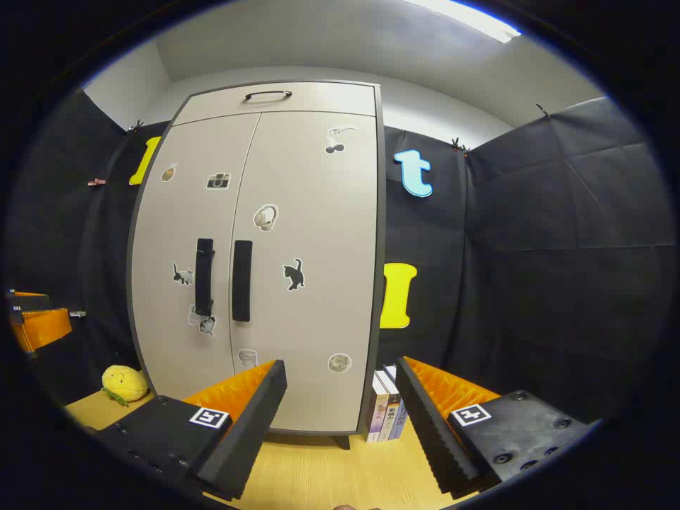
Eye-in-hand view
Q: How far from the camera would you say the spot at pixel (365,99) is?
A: roughly 40.0 cm
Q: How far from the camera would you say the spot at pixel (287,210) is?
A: roughly 37.6 cm
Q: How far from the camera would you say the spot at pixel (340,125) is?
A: roughly 39.2 cm
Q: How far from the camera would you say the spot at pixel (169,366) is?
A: roughly 33.7 cm
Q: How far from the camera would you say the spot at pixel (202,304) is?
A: roughly 33.0 cm
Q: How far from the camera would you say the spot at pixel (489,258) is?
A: roughly 79.7 cm
